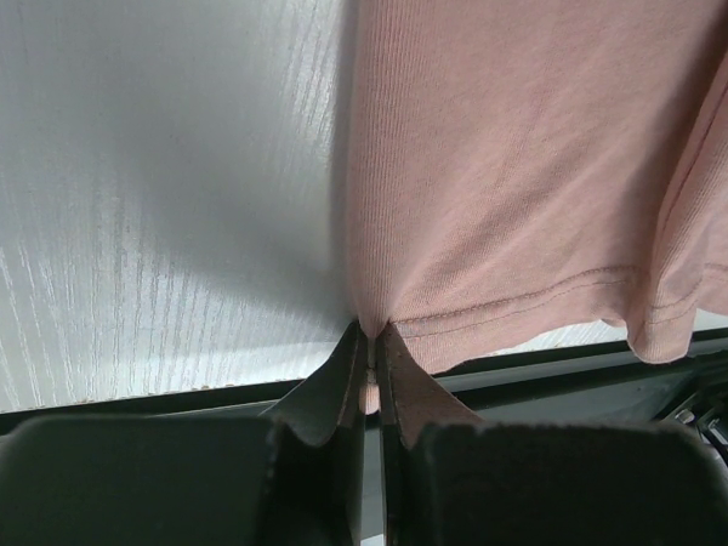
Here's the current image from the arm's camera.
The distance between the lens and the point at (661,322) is 174 mm.
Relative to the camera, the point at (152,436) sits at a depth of 33 mm.
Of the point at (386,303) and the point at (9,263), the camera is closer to the point at (9,263).
